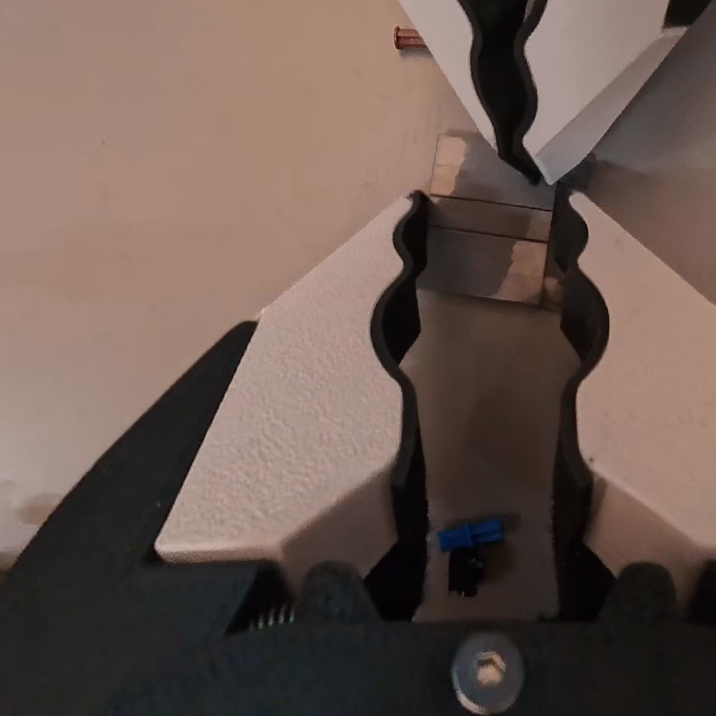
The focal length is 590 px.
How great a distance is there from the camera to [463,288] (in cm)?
14.8

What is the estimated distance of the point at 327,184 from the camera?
0.160m

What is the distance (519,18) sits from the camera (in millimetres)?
98

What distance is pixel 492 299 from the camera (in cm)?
14.8

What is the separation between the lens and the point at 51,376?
188 millimetres

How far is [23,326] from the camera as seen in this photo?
190 mm

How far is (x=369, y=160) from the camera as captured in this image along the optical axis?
0.156 m
